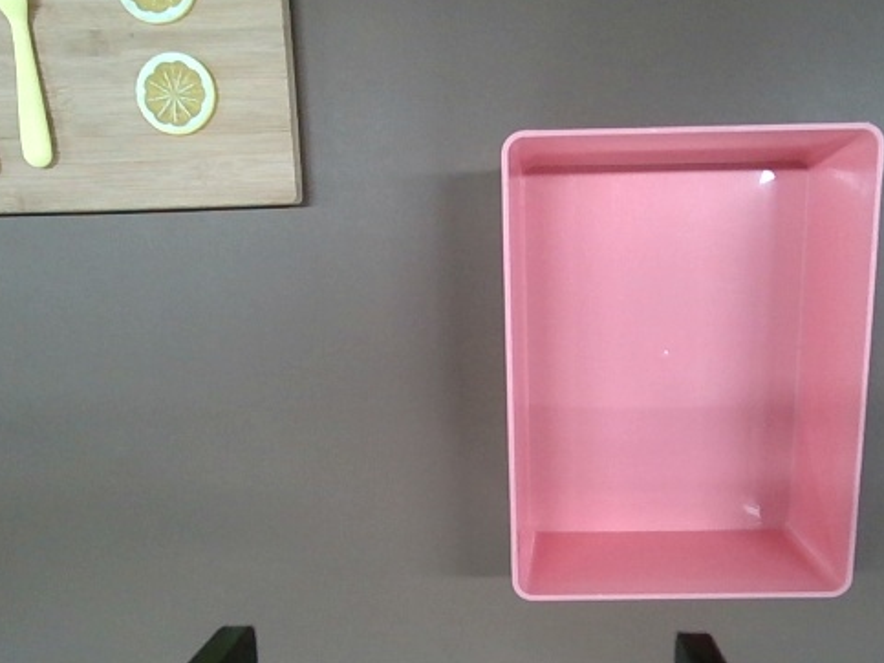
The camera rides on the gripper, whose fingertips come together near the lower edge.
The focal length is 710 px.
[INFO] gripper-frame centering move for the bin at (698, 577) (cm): right by 15 / down by 12
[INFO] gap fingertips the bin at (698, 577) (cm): 40
